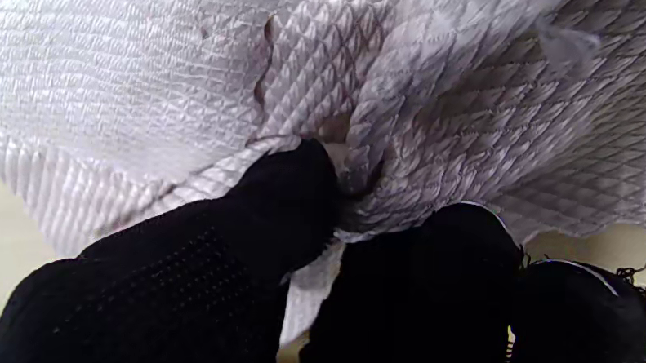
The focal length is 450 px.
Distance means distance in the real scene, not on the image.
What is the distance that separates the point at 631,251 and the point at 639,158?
31mm

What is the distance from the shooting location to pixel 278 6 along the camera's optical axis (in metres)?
0.089

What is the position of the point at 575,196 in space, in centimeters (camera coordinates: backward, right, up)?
(-11.1, 6.0, -0.4)

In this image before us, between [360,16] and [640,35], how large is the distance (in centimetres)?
4.9

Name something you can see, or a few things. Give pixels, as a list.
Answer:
- cloth (474, 59)

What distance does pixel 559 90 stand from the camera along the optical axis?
0.302 feet

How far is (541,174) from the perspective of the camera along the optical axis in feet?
0.362

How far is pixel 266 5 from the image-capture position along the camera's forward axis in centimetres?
8.8

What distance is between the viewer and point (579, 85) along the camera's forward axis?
0.301 ft

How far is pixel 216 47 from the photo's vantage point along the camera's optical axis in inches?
3.72

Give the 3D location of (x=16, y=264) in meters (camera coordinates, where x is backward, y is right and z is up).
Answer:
(-0.210, -0.153, -0.042)

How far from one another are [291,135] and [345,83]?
0.063 ft

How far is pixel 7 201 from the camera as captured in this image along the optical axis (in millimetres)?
165

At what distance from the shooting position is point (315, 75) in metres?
0.097
